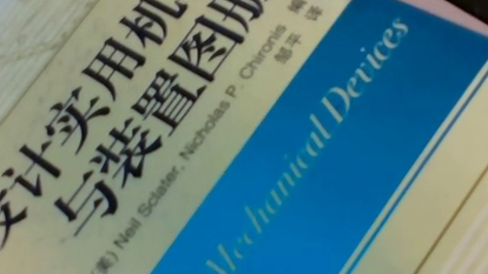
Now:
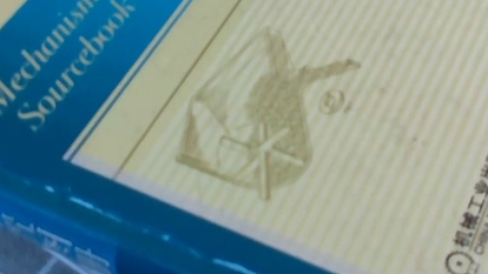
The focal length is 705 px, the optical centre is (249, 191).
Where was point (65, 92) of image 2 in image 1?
out of view
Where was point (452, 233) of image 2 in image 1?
out of view
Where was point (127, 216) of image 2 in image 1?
out of view
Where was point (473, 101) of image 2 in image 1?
out of view
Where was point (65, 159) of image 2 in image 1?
out of view
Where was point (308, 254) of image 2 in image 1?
out of view
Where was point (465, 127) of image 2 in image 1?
out of view
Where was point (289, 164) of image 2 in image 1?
out of view
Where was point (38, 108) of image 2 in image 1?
out of view
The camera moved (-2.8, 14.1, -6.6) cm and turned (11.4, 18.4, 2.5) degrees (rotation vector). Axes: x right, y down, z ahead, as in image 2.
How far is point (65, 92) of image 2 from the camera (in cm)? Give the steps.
Same point in image 1: out of view, so can't triangulate
Estimated depth ≈ 19.5 cm
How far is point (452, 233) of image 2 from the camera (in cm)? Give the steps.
Same point in image 1: out of view, so can't triangulate
Estimated depth ≈ 17.0 cm
